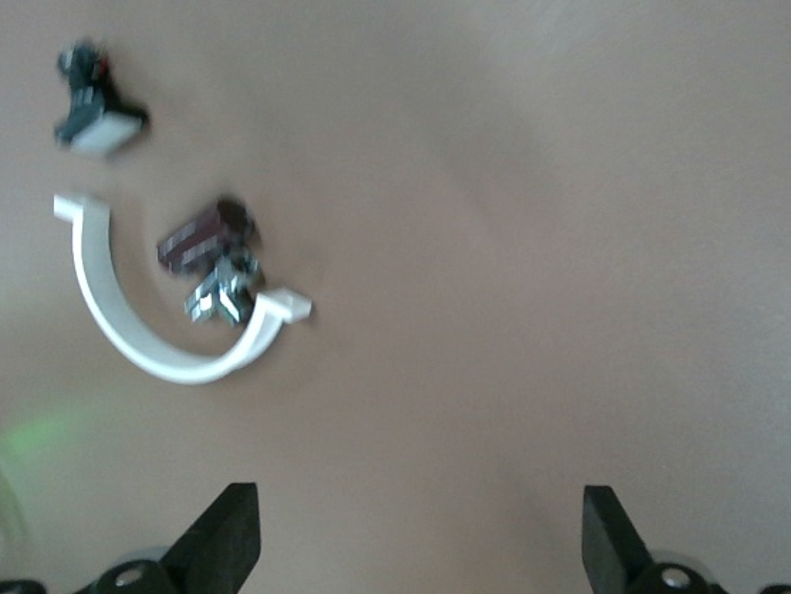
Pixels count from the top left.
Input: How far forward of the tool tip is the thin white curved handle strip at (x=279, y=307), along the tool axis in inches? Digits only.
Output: 7.1
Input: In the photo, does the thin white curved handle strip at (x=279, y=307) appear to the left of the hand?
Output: yes
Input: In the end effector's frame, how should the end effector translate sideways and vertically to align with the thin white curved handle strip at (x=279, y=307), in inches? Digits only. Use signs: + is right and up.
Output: [-3.9, 1.8]
